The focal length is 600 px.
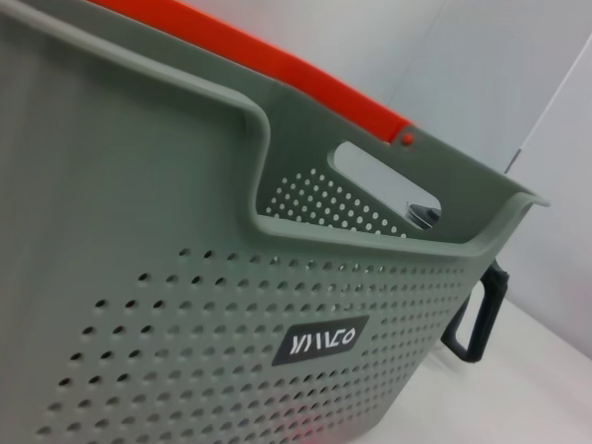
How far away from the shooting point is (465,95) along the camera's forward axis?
2.467ft

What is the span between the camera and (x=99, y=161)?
153 millimetres

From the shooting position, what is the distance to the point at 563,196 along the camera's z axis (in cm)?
93.1

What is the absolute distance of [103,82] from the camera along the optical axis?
140mm

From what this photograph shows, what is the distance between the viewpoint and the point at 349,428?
36.4cm

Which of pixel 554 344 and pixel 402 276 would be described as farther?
pixel 554 344

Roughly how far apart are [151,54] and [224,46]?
0.06 metres

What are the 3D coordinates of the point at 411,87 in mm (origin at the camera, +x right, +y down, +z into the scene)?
(126, -148, 668)

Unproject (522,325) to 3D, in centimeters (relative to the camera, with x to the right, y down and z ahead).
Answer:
(31.6, 14.4, 85.8)

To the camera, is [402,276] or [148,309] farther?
[402,276]

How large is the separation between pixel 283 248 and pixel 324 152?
295mm

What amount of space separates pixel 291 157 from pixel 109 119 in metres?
0.37

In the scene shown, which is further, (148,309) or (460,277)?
(460,277)

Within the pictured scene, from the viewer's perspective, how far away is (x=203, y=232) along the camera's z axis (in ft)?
0.62

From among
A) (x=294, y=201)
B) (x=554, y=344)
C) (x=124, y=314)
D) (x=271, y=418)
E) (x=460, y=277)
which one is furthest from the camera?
(x=554, y=344)

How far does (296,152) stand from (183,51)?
13.0cm

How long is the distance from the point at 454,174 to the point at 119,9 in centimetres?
25.2

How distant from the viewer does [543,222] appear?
947mm

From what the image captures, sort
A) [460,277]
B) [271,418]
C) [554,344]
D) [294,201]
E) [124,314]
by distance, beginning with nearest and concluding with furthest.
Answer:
[124,314], [271,418], [460,277], [294,201], [554,344]

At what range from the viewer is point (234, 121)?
16.8 centimetres

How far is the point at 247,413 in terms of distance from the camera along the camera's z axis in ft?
0.86

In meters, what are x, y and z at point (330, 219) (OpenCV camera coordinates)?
(0.028, -0.002, 0.494)
